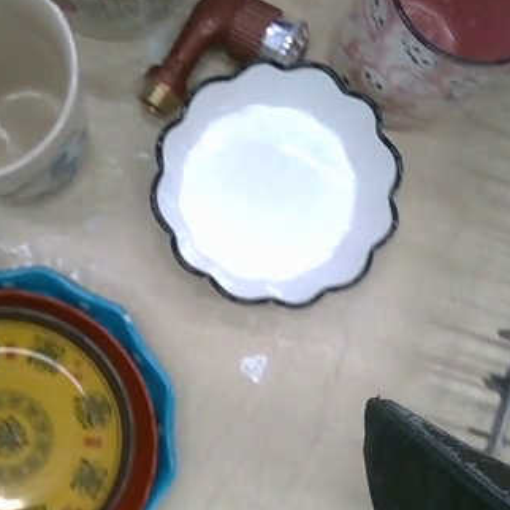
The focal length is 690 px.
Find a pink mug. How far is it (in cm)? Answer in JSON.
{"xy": [471, 11], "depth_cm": 33.1}
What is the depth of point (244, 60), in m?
0.41
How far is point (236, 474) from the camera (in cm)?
42.5
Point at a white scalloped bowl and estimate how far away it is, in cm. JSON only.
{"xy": [279, 162], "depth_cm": 41.6}
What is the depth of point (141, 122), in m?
0.42
